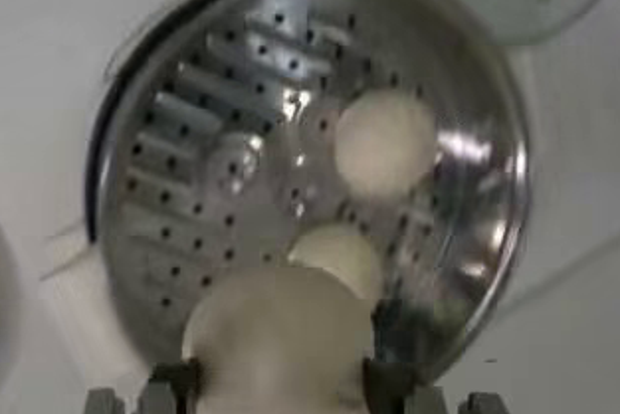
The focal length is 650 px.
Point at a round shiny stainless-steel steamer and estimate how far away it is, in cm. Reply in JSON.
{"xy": [210, 183], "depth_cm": 44.2}
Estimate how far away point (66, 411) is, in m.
0.604
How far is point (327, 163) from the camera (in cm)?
46.5
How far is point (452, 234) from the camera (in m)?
0.500
